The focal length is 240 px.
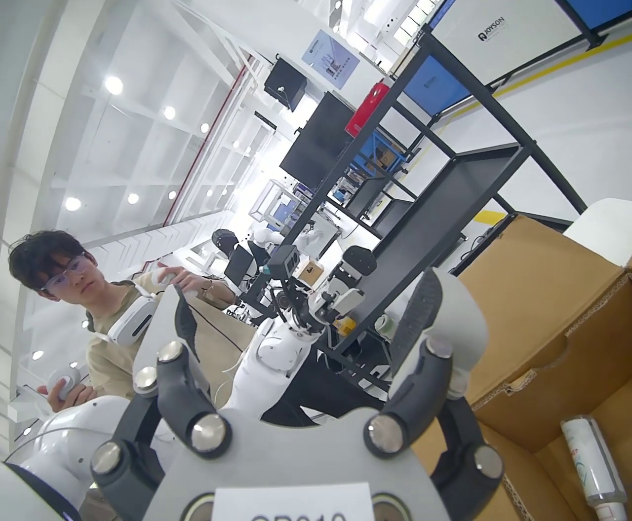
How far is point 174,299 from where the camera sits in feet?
0.335

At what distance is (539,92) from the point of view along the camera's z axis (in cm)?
180.2

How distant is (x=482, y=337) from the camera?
0.074 m

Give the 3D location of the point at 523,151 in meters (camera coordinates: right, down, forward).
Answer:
(0.528, -0.276, 0.548)

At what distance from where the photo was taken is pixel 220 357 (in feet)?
2.458

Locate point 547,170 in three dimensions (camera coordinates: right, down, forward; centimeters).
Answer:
(60.6, -23.5, 55.8)

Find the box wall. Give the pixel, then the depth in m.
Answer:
[533,296], 0.258 m

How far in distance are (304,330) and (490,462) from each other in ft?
1.186

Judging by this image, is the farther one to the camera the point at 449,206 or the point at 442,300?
the point at 449,206

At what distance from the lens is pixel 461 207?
63.8cm

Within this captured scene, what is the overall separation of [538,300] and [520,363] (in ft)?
0.241

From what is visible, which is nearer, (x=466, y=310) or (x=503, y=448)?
(x=466, y=310)

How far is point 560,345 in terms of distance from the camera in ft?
0.785

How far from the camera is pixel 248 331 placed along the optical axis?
0.826m

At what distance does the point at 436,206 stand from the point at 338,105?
335.3 cm

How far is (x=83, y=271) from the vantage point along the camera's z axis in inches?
28.39

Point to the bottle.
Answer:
(590, 454)

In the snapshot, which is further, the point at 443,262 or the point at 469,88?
the point at 443,262

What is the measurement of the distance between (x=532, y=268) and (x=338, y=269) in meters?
0.252
